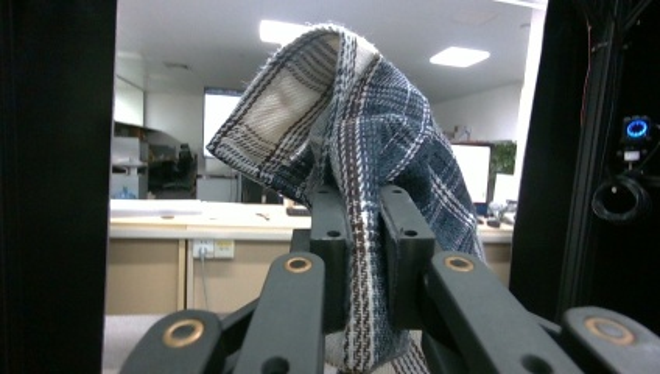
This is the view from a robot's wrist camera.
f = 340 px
Query: farther from camera: pixel (181, 222) or pixel (224, 14)?
Result: Pixel (224, 14).
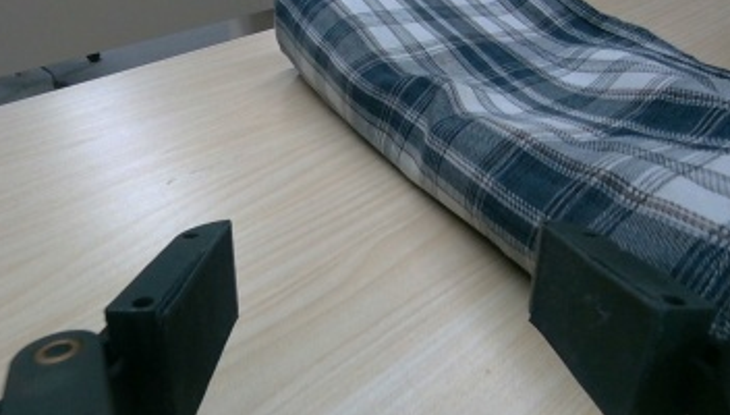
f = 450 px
Query: farther from camera: pixel (233, 5) or pixel (388, 364)?
Result: Pixel (233, 5).
